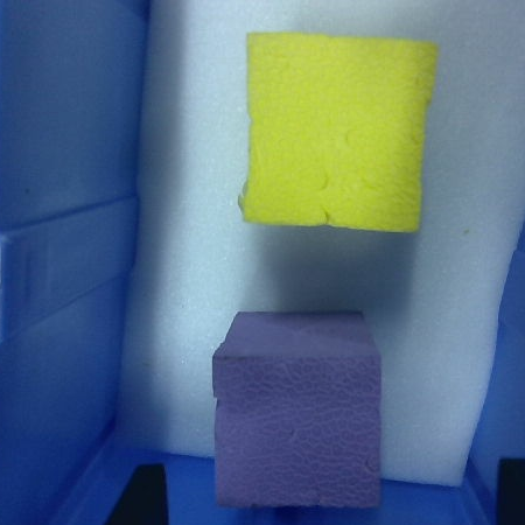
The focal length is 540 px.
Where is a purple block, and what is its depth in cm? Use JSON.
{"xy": [296, 376], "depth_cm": 18.3}
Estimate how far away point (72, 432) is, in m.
0.21
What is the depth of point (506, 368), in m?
0.23
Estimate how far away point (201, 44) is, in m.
0.21
